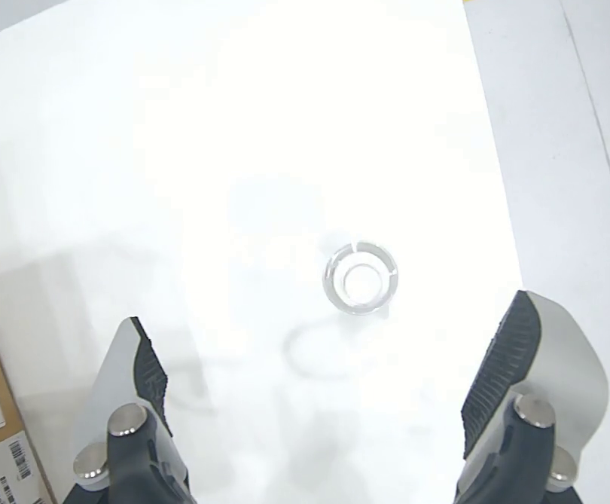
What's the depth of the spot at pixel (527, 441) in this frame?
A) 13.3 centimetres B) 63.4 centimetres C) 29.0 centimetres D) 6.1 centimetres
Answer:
D
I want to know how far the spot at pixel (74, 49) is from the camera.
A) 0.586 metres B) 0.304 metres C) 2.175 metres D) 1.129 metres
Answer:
B
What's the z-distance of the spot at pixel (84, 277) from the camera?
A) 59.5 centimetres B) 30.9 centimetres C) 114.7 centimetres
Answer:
B
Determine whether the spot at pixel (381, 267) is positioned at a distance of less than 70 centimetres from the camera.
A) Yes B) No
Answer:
A
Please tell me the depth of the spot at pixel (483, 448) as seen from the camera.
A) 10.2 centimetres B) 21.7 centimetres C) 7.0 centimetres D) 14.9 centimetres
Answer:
C
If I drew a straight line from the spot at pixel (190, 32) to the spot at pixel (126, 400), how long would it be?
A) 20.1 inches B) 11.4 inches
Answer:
B
